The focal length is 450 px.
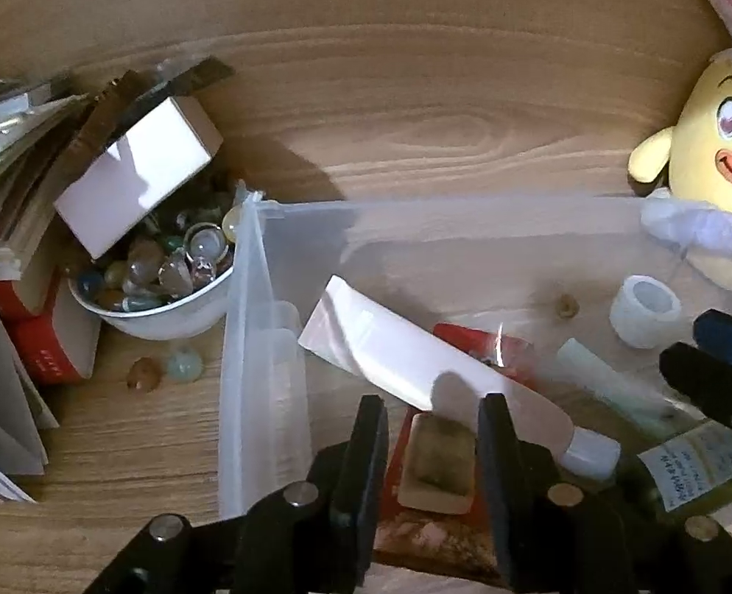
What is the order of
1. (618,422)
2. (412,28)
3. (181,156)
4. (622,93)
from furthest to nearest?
1. (622,93)
2. (412,28)
3. (618,422)
4. (181,156)

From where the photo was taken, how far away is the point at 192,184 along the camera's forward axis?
0.692 ft

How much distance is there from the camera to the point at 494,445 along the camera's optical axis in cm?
8.9

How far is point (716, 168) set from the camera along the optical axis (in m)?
0.217

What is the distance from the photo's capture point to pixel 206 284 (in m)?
0.189

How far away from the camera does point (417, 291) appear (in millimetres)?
229

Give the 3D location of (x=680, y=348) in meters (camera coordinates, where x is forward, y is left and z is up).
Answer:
(0.125, -0.105, -0.018)

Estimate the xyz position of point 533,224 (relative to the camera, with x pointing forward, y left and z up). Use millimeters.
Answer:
(203, -79, 35)

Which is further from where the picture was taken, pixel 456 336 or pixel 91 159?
pixel 456 336

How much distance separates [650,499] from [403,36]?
25.3 centimetres

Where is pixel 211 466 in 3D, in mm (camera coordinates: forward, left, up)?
(184, 71, -74)

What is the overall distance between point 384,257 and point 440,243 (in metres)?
0.027

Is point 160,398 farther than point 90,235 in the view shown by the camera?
Yes

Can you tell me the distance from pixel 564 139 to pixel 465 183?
82 millimetres

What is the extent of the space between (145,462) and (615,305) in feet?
0.847

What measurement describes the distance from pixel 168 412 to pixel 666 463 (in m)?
0.219

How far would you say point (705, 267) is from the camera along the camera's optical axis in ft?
0.714

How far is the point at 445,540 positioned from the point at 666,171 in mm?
320

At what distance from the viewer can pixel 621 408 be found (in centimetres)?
19.0

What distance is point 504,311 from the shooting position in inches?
9.53

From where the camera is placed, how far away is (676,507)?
0.120 m

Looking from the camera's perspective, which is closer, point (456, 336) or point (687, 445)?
point (687, 445)

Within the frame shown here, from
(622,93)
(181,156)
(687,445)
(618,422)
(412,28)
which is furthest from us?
(622,93)
